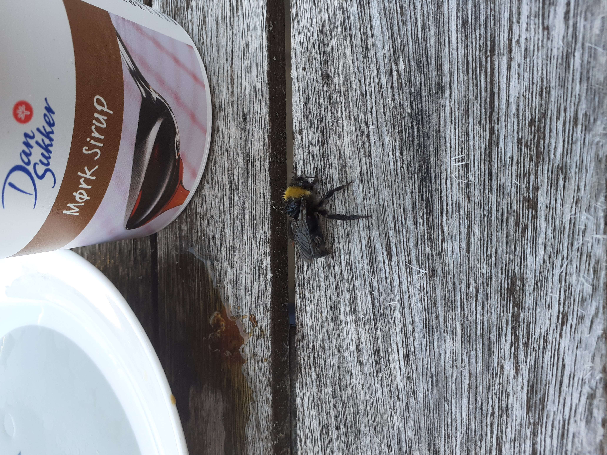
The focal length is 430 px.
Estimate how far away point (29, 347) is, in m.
0.113
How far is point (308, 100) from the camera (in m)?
0.109
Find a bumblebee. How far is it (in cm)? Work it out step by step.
Position in the image: (309, 216)
Edges: (305, 177), (313, 261)
Apparent size = sqrt((313 - 305)**2 + (261 - 177)**2) = 84 px
Physical size ~ 2.1 cm
Distance = focal length * physical size / apparent size = 430 * 2.1 / 84 = 10.8 cm
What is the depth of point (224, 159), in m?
0.122
